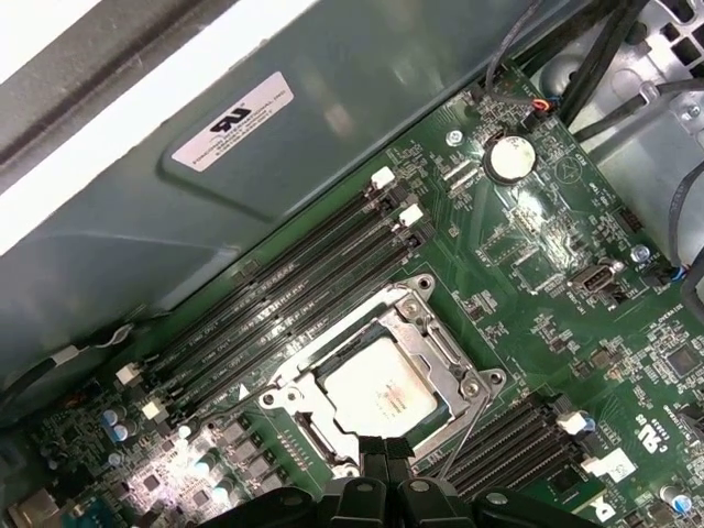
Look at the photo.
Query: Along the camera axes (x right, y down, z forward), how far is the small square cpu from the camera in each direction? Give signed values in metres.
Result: (0.016, 0.055, 0.200)
